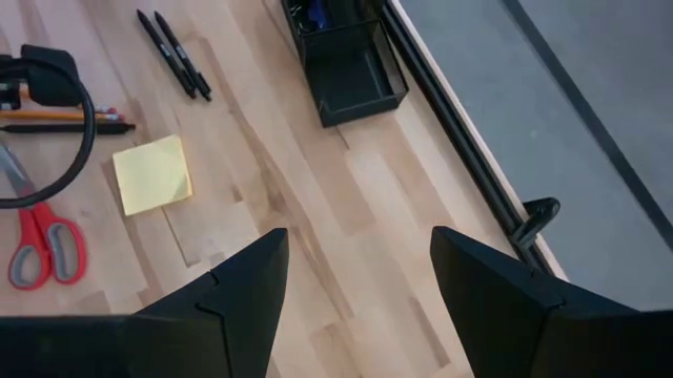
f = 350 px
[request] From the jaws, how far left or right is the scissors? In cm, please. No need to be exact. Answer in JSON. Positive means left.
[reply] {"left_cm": 32}
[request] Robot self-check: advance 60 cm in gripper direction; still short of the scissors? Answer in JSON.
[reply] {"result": false}
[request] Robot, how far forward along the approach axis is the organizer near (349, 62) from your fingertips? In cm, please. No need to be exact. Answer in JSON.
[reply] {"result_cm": 39}
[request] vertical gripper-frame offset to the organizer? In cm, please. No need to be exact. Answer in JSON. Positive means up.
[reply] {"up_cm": 5}
